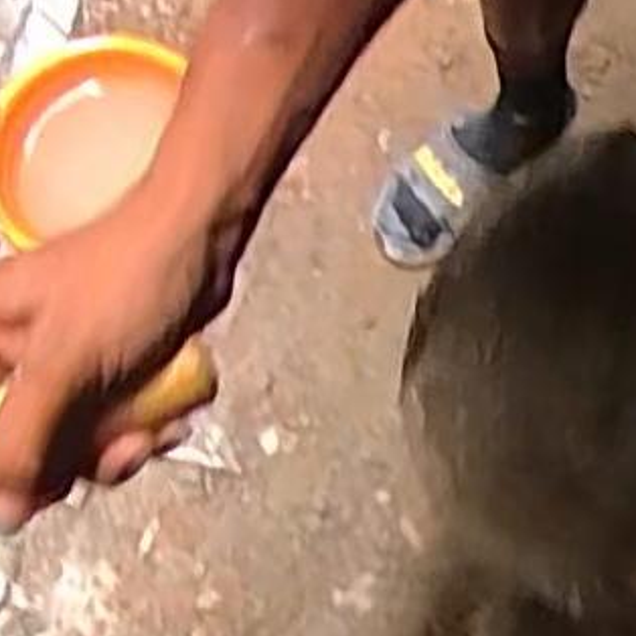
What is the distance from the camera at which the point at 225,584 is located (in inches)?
47.53

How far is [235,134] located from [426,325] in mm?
287

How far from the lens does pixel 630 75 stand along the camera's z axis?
130.8 centimetres

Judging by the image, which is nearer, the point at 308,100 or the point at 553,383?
the point at 308,100

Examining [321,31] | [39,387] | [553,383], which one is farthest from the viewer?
[553,383]

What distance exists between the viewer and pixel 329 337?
122.8 centimetres

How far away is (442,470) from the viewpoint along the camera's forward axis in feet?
2.142

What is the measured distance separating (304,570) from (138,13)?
698 millimetres

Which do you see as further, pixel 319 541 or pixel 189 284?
pixel 319 541

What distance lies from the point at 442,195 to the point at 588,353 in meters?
0.573

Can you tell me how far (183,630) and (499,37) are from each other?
0.681m

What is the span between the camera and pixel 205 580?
3.965ft

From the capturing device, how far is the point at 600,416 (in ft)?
2.269

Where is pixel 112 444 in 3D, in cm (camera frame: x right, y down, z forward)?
(-7.1, 4.4, 39.7)

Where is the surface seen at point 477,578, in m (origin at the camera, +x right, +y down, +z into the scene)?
(0.161, 0.264, 1.140)

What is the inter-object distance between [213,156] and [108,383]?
8.7 centimetres

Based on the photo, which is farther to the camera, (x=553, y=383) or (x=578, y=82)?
(x=578, y=82)

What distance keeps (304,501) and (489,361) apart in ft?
1.927

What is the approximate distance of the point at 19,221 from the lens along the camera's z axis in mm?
1197

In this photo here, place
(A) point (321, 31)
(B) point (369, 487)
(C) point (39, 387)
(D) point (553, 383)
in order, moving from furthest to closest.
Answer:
(B) point (369, 487) → (D) point (553, 383) → (A) point (321, 31) → (C) point (39, 387)

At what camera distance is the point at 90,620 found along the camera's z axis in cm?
118.6

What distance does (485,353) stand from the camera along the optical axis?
0.677 meters

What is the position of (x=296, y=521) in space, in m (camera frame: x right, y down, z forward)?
(-0.022, 0.220, 1.230)
